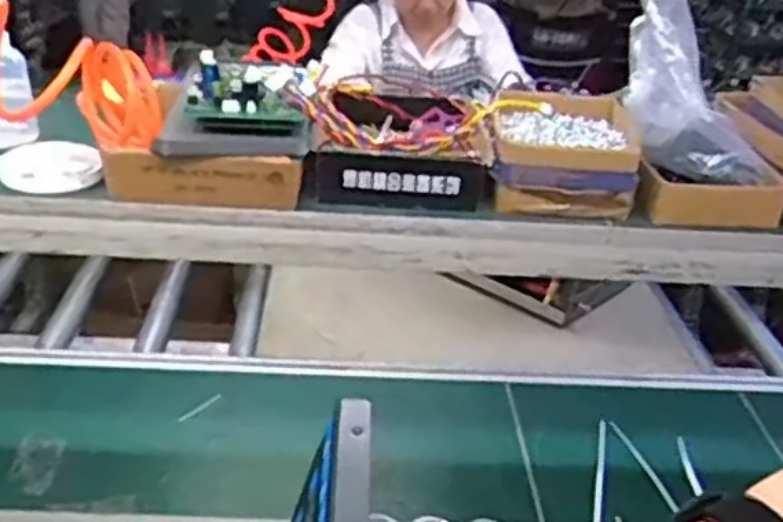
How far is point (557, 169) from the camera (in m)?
0.899
